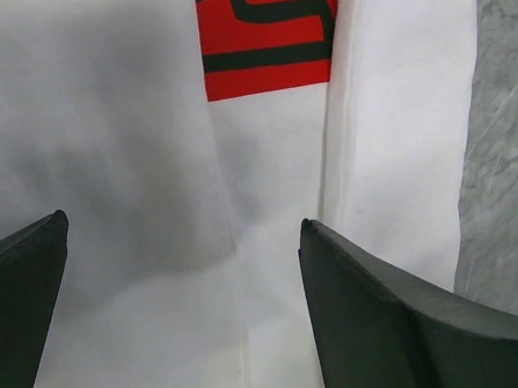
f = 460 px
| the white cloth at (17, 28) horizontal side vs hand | Left. |
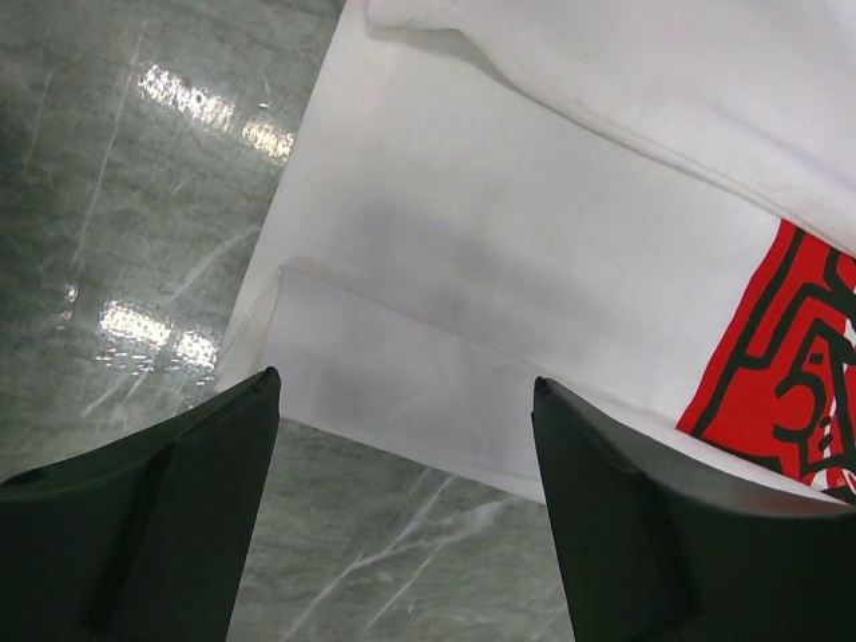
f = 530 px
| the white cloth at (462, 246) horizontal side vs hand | Right. |
